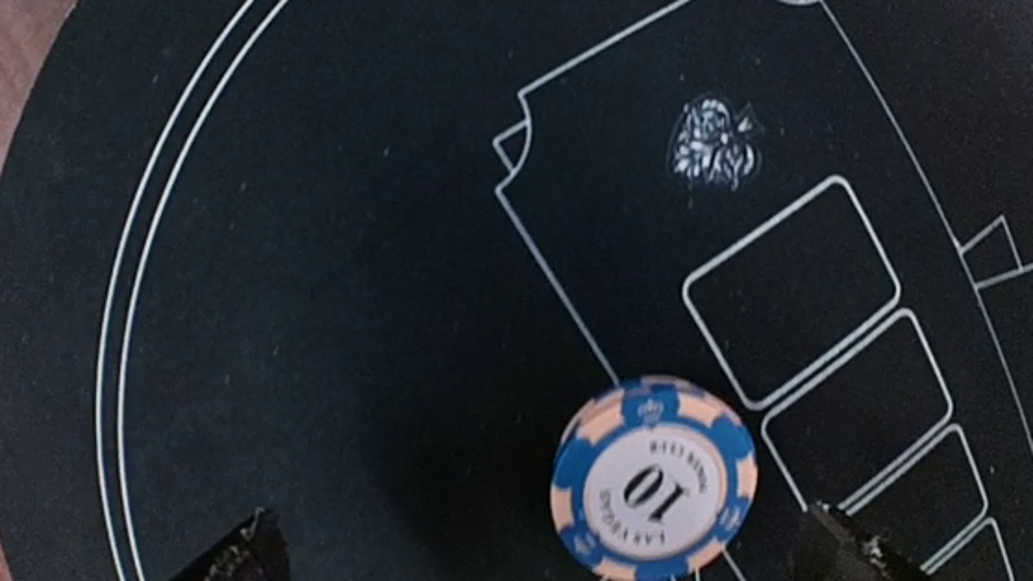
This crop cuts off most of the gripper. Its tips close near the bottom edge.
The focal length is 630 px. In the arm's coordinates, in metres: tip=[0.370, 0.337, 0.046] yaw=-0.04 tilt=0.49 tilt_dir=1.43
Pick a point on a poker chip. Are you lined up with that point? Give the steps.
Poker chip: at (658, 467)
Spot straight below the gripper: (542, 519)
Gap right in the image ≈ 0.022 m
Gap up in the image ≈ 0.010 m
Image right, in the arm's axes = (cos(yaw), sin(yaw)) = (cos(-0.04), sin(-0.04)) = (0.999, -0.040)
Image up, in the arm's axes = (-sin(yaw), cos(yaw)) = (0.040, 0.999)
Move = gap right · image right + gap up · image up = 0.022 · (0.999, -0.040) + 0.010 · (0.040, 0.999) = (0.022, 0.009) m
Goal = tip + move = (0.370, 0.337) + (0.022, 0.009) = (0.392, 0.346) m
Distance to move = √(0.022² + 0.009²) = 0.024 m
Lined up (within 0.02 m)? 0.024 ≥ 0.02, so no
